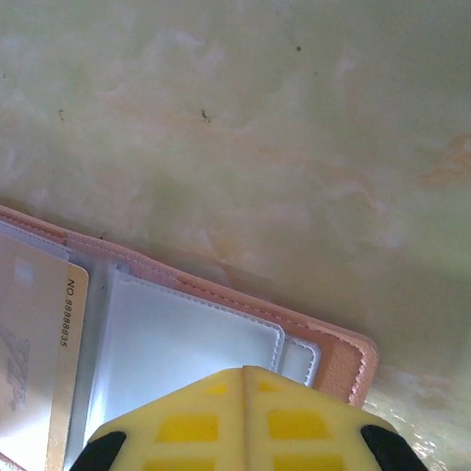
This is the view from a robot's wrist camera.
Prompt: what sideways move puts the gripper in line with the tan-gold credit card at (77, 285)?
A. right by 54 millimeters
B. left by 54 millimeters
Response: B

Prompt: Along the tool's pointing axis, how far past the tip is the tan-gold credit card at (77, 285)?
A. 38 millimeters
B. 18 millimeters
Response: A

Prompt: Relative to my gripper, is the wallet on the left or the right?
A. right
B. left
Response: B

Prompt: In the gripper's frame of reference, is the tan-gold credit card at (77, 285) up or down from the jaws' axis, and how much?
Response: Up by 5 millimeters.

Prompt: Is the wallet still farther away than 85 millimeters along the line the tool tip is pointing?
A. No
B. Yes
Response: A

